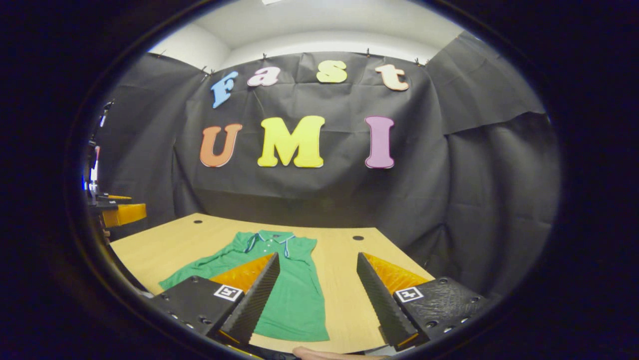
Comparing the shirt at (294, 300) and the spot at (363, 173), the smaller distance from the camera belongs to the shirt at (294, 300).
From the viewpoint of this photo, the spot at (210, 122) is 81.1 centimeters away.
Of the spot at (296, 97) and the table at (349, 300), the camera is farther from the spot at (296, 97).
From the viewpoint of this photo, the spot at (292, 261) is 47.9 centimeters away.
